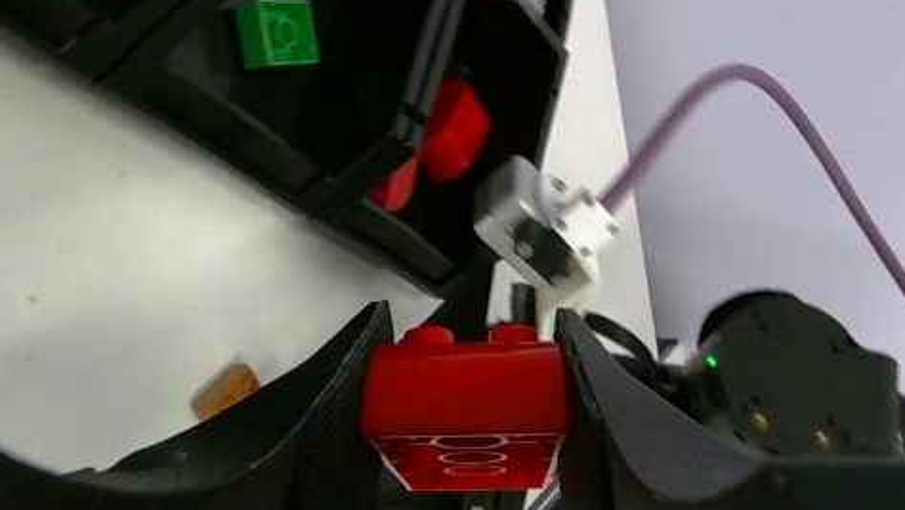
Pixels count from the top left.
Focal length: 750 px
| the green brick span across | 4 centimeters |
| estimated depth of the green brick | 37 centimeters |
